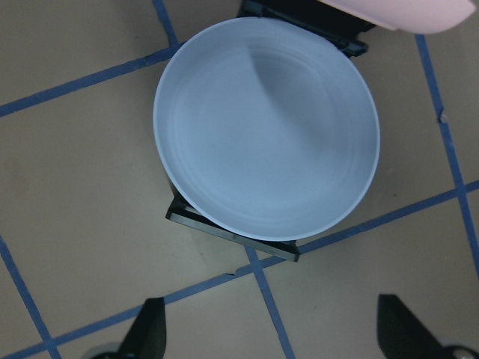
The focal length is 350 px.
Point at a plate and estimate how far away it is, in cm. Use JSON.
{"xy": [266, 126], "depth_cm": 33.5}
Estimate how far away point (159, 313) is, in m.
0.135
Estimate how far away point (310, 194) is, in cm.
33.2
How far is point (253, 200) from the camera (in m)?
0.334
